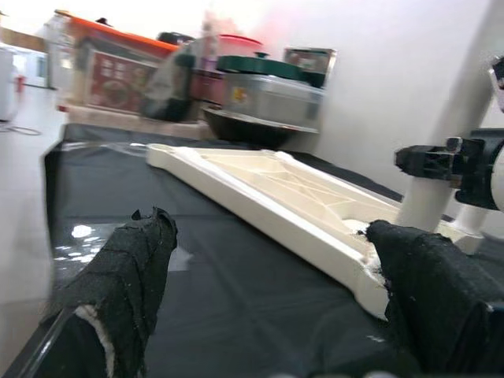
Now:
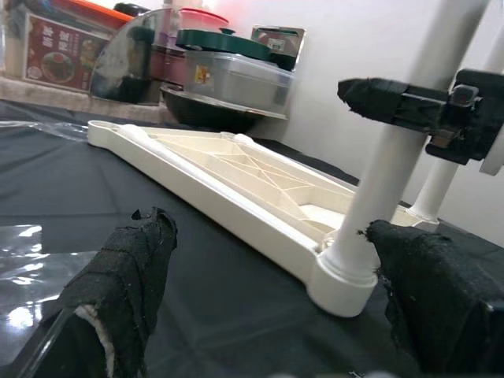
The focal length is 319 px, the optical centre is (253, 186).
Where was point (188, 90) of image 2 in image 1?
[226, 108]
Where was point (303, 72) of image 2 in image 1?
[333, 89]
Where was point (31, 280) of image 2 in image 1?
hidden
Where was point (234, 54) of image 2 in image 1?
[268, 76]
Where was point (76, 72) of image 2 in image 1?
[129, 96]
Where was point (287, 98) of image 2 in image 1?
[318, 113]
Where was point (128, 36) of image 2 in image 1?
[173, 63]
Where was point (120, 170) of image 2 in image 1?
[178, 182]
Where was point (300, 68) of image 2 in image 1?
[330, 85]
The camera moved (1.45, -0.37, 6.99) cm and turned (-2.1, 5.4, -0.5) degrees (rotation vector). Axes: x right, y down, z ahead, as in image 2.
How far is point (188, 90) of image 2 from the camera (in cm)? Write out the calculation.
Match in image 1: (226, 108)
Lens distortion: small
Corrected for the turn = (226, 108) rotated by (2.1, -5.4, 0.5) degrees = (196, 94)
Disparity in x = 196 - 188 = 8 px, too small to triangulate
Depth by eye ≈ 101.7 cm
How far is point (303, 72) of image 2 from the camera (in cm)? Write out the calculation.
Match in image 1: (333, 89)
Lens distortion: small
Corrected for the turn = (333, 89) rotated by (2.1, -5.4, 0.5) degrees = (303, 79)
Disparity in y = 79 - 72 = 7 px, too small to triangulate
Depth by eye ≈ 99.6 cm
